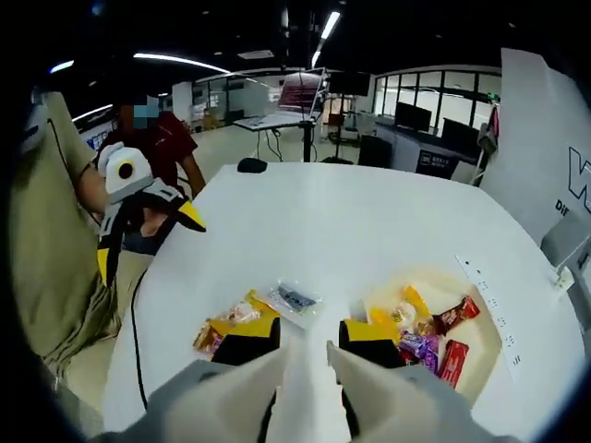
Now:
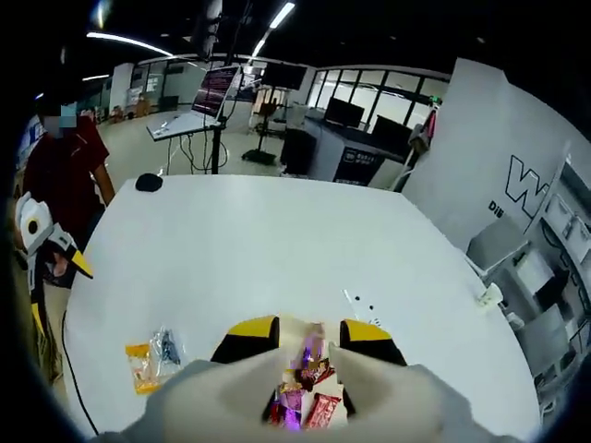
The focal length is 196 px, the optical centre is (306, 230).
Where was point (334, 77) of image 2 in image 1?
[395, 83]
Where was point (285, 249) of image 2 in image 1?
[401, 221]
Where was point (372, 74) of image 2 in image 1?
[430, 76]
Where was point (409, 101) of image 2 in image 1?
[470, 101]
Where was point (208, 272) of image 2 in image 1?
[334, 234]
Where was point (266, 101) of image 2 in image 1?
[333, 112]
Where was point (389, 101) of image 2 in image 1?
[451, 102]
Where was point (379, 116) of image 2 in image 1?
[445, 119]
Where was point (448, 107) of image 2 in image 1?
[506, 102]
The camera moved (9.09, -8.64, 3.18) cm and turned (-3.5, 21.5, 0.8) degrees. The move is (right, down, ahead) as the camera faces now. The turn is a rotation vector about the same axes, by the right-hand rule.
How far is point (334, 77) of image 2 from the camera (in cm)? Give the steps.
In image 1: (395, 83)
Lens distortion: too large to triangulate
Depth ≈ 421.9 cm
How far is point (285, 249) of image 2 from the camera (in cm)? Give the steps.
In image 1: (401, 221)
Lens distortion: too large to triangulate
Depth ≈ 39.7 cm
